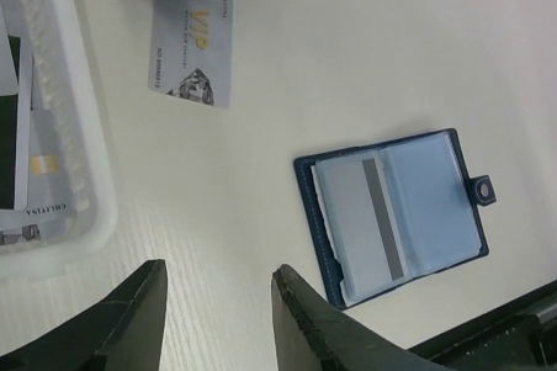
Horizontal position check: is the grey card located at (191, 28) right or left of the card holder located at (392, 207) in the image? left
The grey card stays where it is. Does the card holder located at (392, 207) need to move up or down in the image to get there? up
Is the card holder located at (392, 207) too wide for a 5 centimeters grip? yes
